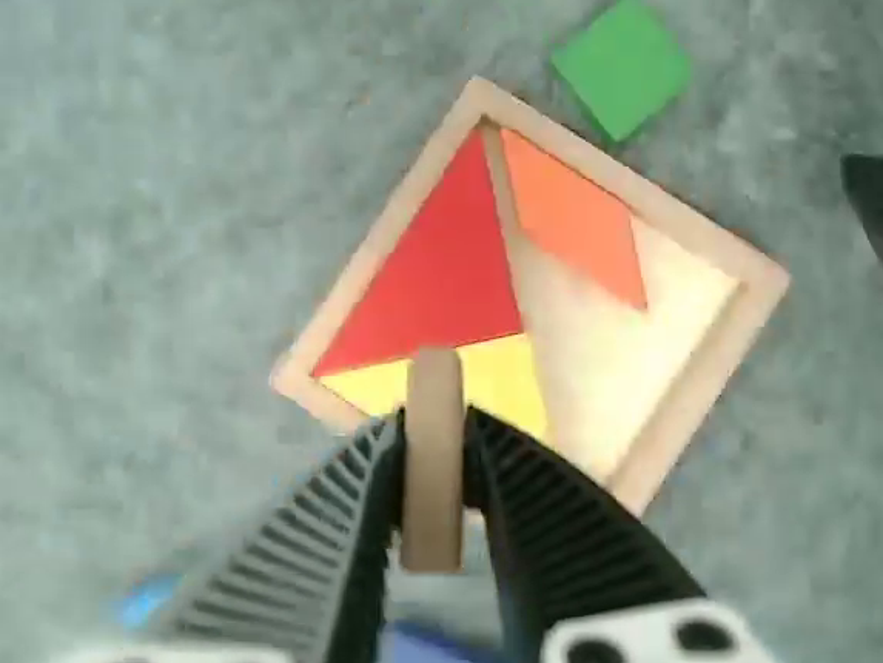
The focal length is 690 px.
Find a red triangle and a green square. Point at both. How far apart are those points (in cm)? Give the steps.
Red triangle: at (439, 275), depth ≈ 23.0 cm
Green square: at (624, 65), depth ≈ 23.0 cm
Difference across the image ≈ 9.2 cm
Depth difference = 23.0 − 23.0 = 0.0 cm
Straight-line distance = √(difference across the image² + depth difference²) = √(9.2² + 0.0²) = 9.2 cm
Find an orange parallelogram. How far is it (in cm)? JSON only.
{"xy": [574, 215], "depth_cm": 22.9}
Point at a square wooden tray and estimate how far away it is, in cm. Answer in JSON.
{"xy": [718, 381], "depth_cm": 22.2}
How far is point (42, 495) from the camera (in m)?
0.237
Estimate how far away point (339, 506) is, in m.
0.101
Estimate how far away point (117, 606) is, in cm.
23.3
